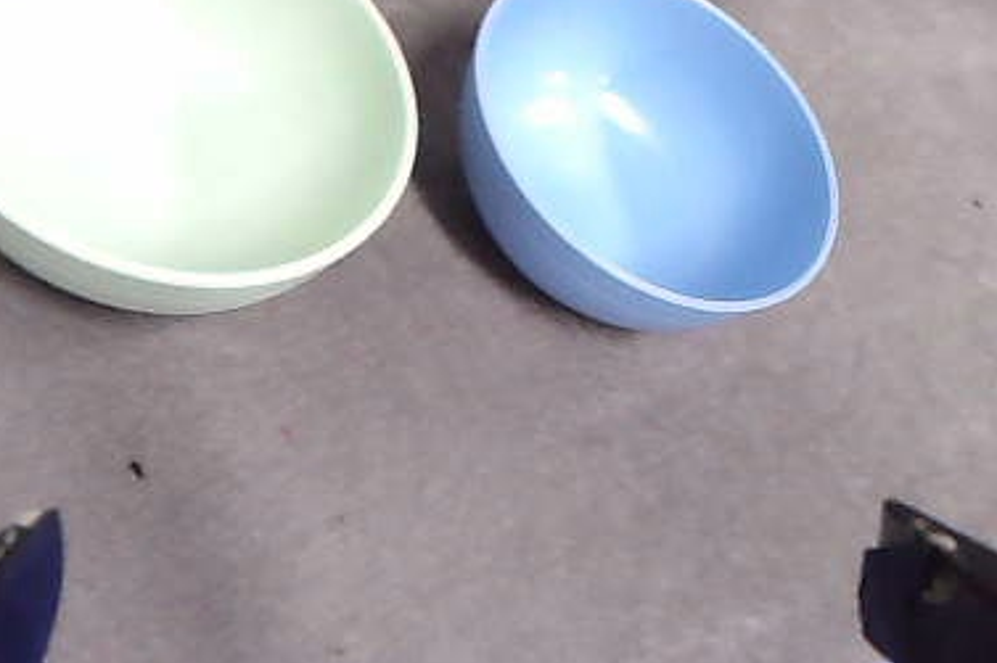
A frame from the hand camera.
**Moving the pale green round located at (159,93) away from the photo's centre by pulling: which side is the puller on, right or left? Return JSON.**
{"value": "left"}

**If you covered the half of the photo that doesn't show the pale green round, which half would stay visible, right or left? Return JSON.**
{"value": "left"}

